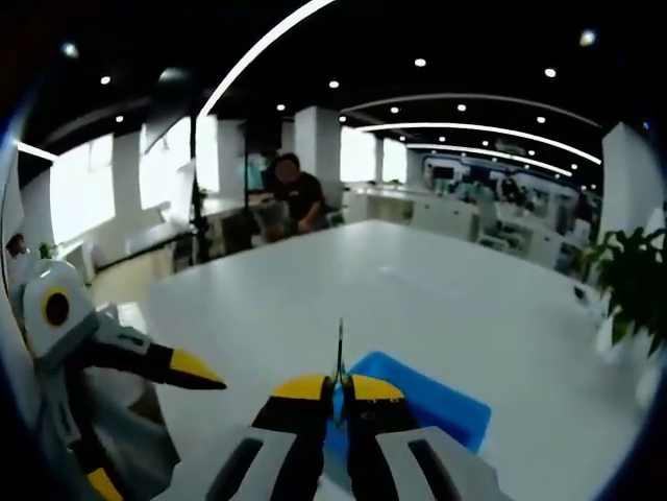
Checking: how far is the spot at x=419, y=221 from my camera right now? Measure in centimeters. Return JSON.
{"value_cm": 262.8}
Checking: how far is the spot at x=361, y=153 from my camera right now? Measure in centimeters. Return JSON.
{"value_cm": 490.7}
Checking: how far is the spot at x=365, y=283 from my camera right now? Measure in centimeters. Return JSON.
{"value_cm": 54.0}
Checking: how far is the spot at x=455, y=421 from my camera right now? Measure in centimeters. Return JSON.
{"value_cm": 18.2}
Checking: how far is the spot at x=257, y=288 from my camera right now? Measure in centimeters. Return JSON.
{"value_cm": 51.1}
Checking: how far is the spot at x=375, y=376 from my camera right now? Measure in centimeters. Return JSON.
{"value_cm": 25.9}
